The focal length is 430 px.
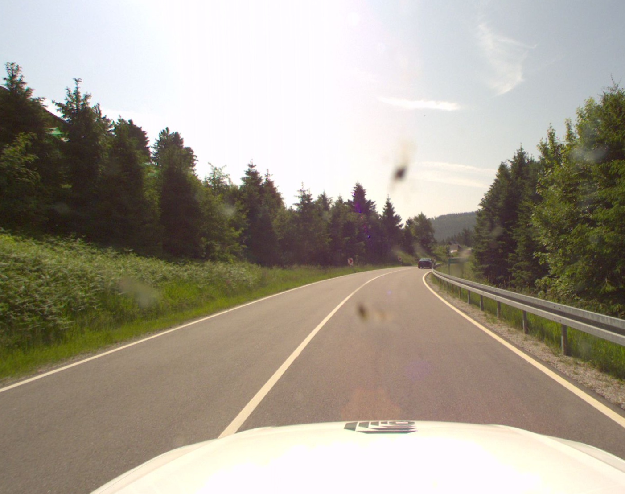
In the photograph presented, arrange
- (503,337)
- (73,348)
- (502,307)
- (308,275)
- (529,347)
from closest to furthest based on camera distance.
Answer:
(529,347) < (503,337) < (73,348) < (502,307) < (308,275)

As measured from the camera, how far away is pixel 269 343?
810cm

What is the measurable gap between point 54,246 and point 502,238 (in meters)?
30.6

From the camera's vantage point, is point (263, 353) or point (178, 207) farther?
point (178, 207)

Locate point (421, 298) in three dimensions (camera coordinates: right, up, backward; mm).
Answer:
(4247, -1945, -16007)

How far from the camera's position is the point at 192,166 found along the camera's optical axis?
100 feet

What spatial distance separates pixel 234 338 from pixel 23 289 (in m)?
5.43

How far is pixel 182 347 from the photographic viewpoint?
27.2ft

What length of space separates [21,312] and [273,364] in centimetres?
712

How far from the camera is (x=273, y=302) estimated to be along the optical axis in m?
16.3

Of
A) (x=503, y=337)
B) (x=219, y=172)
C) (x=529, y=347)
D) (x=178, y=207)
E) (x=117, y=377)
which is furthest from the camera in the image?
(x=219, y=172)

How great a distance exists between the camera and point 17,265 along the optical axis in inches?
451

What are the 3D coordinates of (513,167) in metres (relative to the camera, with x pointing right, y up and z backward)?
(21.43, 8.30, -43.27)

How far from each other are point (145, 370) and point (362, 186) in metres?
74.9

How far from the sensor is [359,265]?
55842 mm

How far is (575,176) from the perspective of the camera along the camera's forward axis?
17.0 meters

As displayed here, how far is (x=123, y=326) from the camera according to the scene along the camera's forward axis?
1132 cm

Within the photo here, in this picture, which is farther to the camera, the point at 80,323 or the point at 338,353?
the point at 80,323

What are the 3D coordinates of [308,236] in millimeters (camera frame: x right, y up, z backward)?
(-64, 1084, -47599)

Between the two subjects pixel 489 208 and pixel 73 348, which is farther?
pixel 489 208

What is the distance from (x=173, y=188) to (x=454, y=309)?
1898 centimetres

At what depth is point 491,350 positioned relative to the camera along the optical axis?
6.69 m

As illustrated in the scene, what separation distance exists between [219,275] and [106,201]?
5.90 meters
